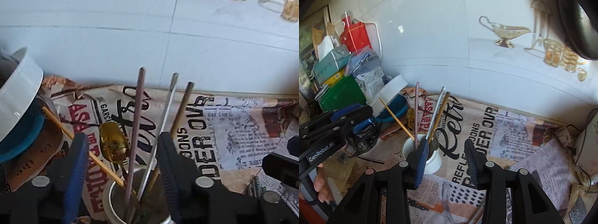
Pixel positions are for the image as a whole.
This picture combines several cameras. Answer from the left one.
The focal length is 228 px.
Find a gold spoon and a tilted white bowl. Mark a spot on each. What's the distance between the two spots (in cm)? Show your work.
Gold spoon: at (114, 141), depth ≈ 24.8 cm
Tilted white bowl: at (8, 110), depth ≈ 25.9 cm
Gap in the image plane ≈ 13.7 cm
Depth gap = 25.9 − 24.8 = 1.1 cm
Total distance = √(gap in the image plane² + depth gap²) = √(13.7² + 1.1²) = 13.7 cm
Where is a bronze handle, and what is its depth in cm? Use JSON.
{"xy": [181, 113], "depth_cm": 25.7}
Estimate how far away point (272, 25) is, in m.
0.367
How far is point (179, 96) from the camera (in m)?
0.429
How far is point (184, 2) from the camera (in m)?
0.348
